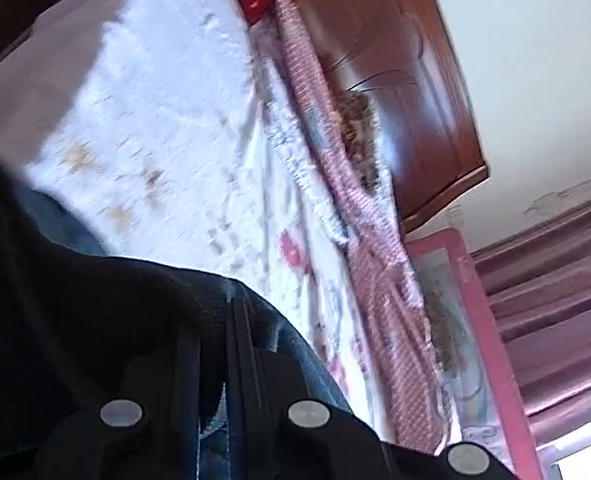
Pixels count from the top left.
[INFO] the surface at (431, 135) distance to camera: 88.6 inches
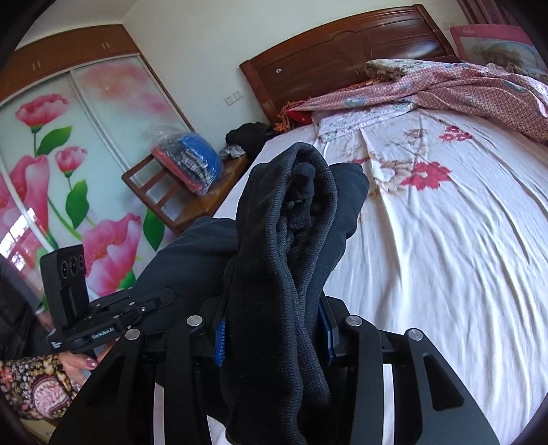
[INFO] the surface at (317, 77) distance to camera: 50.7 inches
